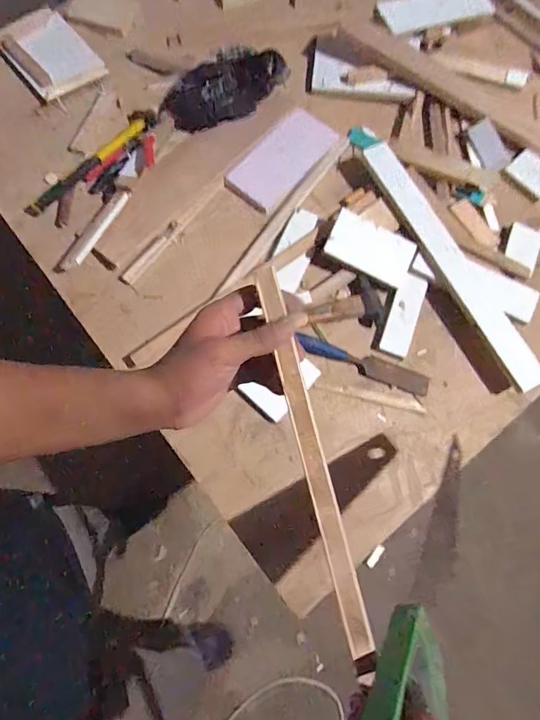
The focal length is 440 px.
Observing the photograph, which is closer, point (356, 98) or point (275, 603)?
point (275, 603)

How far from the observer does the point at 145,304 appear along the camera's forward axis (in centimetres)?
73.7

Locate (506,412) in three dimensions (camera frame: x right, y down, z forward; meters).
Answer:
(0.376, 0.084, 0.714)

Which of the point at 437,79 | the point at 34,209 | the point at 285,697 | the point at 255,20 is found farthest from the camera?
the point at 255,20

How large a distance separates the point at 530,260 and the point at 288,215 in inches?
16.78

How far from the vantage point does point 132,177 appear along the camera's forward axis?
2.440 feet

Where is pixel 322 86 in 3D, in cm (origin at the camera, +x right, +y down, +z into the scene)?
(10.1, -53.0, 85.7)

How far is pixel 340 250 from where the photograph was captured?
2.416 ft

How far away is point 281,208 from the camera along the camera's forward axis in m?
0.779

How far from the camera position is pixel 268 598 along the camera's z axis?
60.6 cm

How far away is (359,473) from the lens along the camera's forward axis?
681 millimetres

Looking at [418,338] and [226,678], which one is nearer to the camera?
[226,678]

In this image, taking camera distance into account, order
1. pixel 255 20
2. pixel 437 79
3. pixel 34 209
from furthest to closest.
pixel 255 20
pixel 437 79
pixel 34 209

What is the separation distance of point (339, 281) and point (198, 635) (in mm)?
568

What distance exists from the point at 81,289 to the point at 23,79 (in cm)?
40.2

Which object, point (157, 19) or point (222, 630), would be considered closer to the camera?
point (222, 630)

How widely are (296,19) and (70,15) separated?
1.506 ft

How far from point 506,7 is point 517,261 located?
1.909ft

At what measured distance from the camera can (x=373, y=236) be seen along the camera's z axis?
0.745 metres

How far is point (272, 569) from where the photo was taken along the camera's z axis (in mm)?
629

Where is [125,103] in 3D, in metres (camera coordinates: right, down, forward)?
(-0.273, -0.483, 0.819)

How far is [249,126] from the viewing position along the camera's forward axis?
0.802m

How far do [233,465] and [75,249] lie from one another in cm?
43.7
